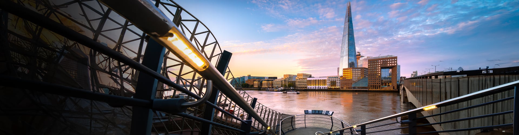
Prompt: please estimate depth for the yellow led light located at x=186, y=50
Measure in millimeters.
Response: Approximately 949 mm

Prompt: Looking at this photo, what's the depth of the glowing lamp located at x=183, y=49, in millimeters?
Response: Approximately 940 mm

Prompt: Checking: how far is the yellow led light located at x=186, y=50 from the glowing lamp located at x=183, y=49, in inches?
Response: Approximately 0.4 in

